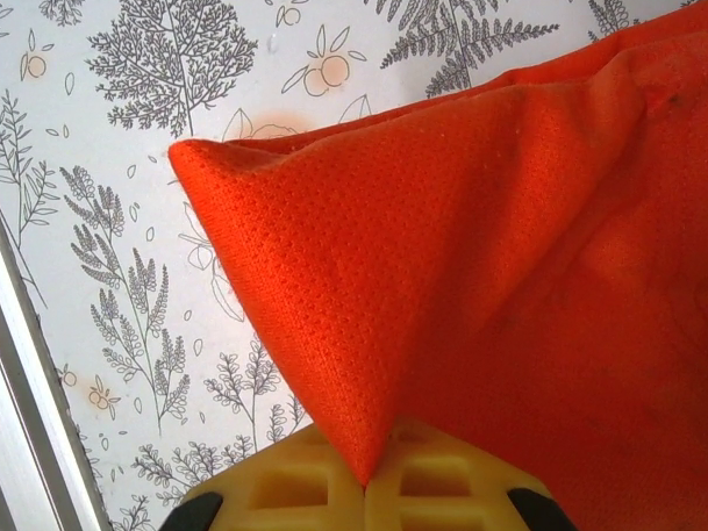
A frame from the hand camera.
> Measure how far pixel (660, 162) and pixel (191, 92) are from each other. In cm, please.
16.4 centimetres.
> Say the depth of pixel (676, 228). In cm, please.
14.8 centimetres.
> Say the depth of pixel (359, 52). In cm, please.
16.0 centimetres.
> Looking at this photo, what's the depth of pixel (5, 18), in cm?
16.9 centimetres.
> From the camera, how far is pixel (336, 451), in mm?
72 millimetres.
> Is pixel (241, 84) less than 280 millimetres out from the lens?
Yep.
